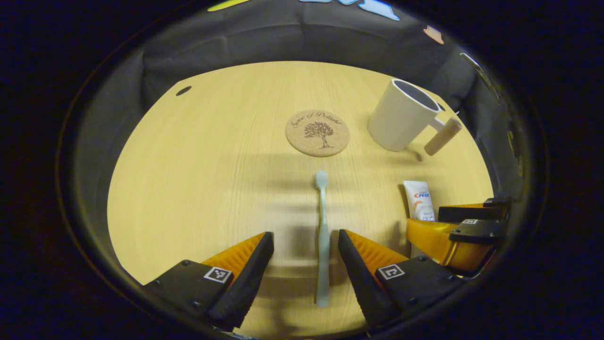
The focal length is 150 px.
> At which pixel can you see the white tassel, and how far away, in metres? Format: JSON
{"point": null, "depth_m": null}
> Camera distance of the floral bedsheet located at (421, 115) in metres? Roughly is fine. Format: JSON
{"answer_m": null}
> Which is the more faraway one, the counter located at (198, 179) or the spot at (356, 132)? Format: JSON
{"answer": "spot at (356, 132)"}
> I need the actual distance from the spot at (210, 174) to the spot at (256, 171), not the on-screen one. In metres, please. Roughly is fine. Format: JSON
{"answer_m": 0.07}
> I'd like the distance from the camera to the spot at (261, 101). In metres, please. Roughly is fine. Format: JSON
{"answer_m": 0.24}
